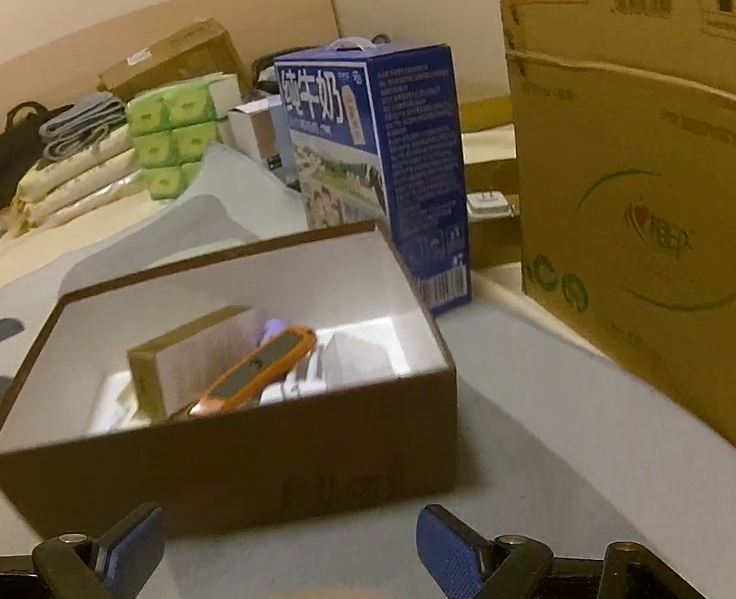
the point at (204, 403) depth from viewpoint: 16.5 inches
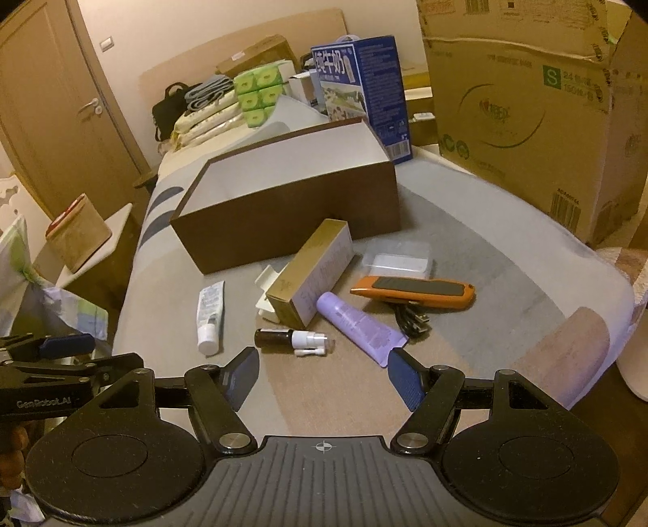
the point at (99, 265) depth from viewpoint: 34.3 inches
